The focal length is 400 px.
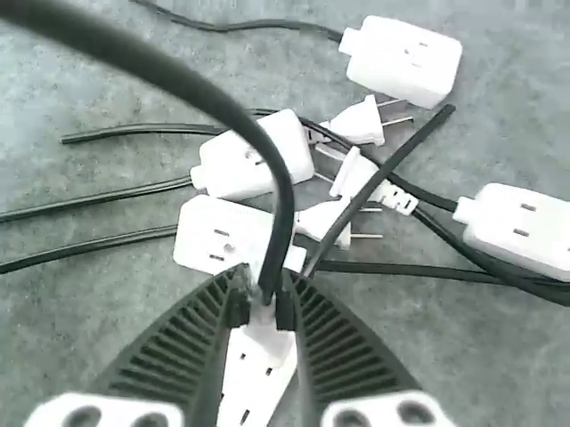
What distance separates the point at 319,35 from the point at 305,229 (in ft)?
0.363

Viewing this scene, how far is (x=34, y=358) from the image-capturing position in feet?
0.631

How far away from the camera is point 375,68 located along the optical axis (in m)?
0.188

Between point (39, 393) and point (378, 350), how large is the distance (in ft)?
0.572

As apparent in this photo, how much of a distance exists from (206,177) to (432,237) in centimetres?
10.9

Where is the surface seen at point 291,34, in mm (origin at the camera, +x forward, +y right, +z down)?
(222, 6, -96)

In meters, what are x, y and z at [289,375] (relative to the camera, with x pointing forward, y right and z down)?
(0.162, 0.004, 0.067)

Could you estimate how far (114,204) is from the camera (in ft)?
0.681

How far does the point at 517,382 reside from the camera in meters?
0.174

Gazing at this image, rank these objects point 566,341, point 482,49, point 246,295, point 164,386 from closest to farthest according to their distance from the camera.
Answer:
1. point 164,386
2. point 246,295
3. point 566,341
4. point 482,49

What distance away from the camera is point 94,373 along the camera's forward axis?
0.189 metres

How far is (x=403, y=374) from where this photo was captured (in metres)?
0.085

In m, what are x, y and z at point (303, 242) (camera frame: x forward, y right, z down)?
(0.188, 0.010, 0.015)

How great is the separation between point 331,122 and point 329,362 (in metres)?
0.133

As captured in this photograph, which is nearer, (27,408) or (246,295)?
(246,295)

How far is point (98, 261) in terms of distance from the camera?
0.201 m

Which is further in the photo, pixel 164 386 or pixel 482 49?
pixel 482 49

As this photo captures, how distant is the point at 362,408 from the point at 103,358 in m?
0.155

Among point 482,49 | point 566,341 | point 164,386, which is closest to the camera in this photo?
point 164,386

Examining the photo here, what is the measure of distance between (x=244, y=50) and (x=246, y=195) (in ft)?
0.296

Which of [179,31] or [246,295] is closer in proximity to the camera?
[246,295]

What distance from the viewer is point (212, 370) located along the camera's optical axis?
0.090 metres

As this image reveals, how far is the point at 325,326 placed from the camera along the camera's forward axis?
0.330ft
